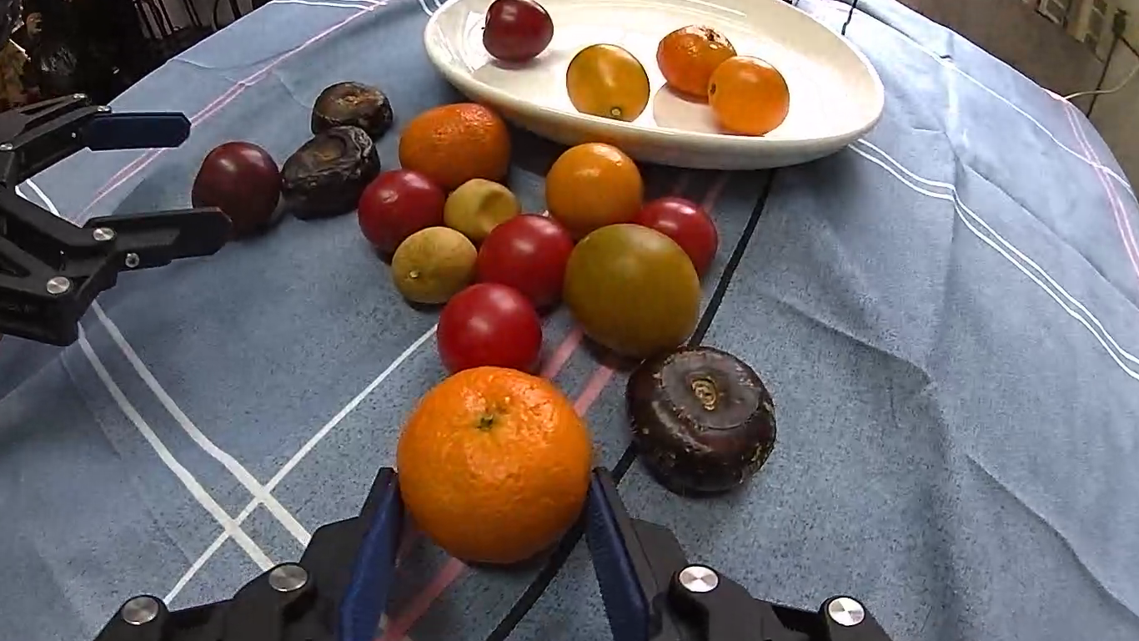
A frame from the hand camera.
If the camera were focused on the dark red plum, would switching to the orange seen at 494,464 mean focusing farther away?
no
Suppose the picture is reflected across a vertical line. Would the orange seen at 494,464 then sit to the right or left of the dark red plum?
left
Which side of the orange seen at 494,464 is the midpoint between the orange seen at 494,464 and the dark red plum, left or right?
left
If the arm drove the camera straight at either of the orange seen at 494,464 or the dark red plum at the same speed, which would leave less time to stop before impact?
the orange
Printing this photo line by line beginning at the top, would the orange seen at 494,464 start printing earlier than the dark red plum?
no
